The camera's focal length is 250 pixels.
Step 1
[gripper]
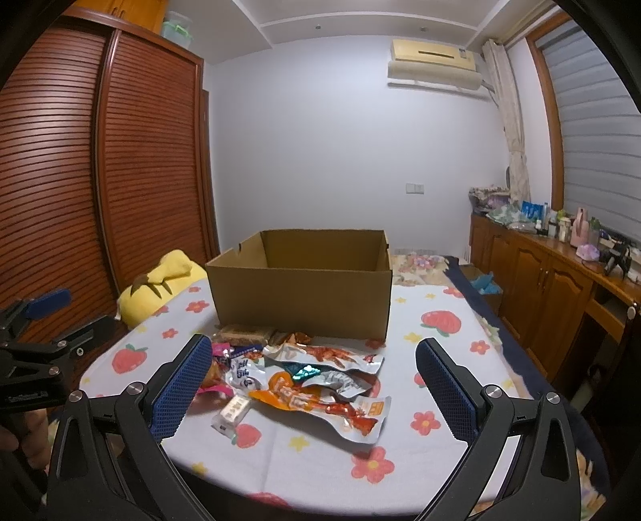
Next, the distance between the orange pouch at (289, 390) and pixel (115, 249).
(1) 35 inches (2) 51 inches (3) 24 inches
1
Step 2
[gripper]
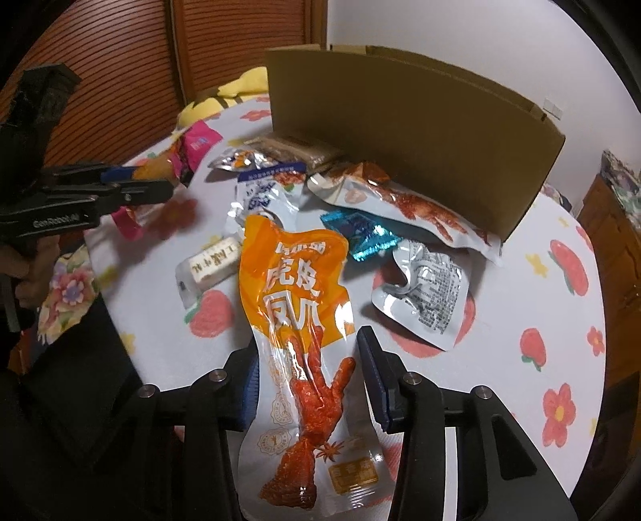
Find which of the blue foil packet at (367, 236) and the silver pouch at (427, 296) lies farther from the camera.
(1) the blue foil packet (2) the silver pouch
1
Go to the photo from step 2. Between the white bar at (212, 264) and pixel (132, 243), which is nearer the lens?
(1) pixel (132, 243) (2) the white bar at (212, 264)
2
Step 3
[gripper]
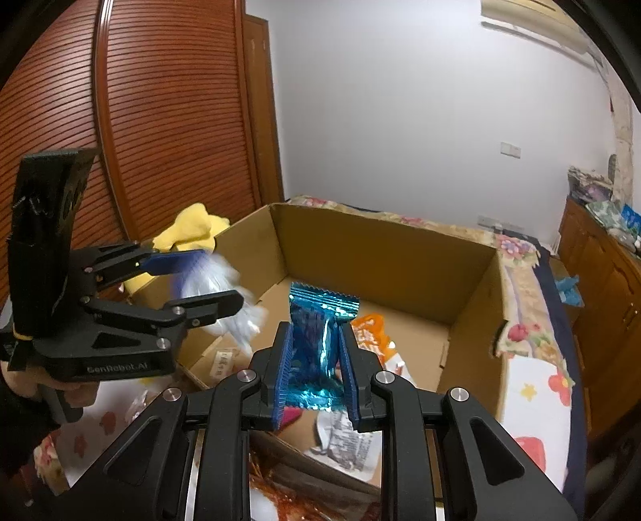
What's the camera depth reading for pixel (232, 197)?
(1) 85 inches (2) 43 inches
2
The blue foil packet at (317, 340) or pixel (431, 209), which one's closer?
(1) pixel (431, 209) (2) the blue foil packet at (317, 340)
2
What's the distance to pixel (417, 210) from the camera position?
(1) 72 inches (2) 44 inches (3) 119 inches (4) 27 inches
1
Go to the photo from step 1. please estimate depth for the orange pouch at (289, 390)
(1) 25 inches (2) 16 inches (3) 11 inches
3
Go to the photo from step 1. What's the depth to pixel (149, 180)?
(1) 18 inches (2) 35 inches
2
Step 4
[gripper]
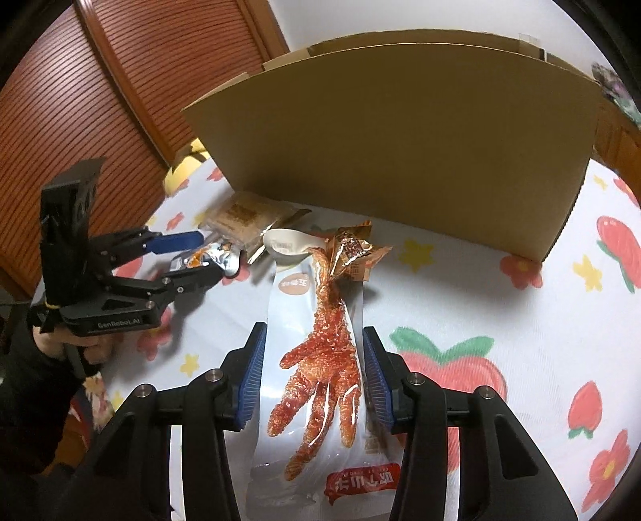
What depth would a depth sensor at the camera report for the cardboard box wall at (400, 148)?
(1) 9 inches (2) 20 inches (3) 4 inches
3
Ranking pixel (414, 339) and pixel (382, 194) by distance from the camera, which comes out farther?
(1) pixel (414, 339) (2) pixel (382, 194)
2
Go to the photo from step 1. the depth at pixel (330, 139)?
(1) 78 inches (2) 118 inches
1
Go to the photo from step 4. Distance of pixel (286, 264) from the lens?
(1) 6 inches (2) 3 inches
1
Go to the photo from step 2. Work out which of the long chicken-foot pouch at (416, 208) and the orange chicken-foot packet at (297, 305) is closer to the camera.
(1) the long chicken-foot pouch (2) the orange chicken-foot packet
2
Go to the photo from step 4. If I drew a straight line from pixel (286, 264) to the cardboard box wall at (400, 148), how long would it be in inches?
4 inches
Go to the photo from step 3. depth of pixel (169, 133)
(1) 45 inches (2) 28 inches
2
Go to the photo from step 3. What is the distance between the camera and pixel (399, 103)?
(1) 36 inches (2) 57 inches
2
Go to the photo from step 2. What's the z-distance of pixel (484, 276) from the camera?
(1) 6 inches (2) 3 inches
1
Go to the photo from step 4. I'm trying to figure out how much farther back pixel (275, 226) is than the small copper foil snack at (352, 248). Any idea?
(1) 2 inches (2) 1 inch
1
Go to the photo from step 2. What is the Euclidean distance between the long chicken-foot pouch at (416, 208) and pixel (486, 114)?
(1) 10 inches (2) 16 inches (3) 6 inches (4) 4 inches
4
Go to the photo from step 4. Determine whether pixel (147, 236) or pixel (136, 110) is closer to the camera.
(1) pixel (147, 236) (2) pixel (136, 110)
1
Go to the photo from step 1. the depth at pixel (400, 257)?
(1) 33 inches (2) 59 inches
2
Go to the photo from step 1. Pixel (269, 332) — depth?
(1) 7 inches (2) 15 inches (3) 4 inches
2
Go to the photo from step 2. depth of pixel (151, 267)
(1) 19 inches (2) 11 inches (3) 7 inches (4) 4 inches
3
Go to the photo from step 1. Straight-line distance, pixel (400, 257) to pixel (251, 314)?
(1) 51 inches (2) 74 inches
1
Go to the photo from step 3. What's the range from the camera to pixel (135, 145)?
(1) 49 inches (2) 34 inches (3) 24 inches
3
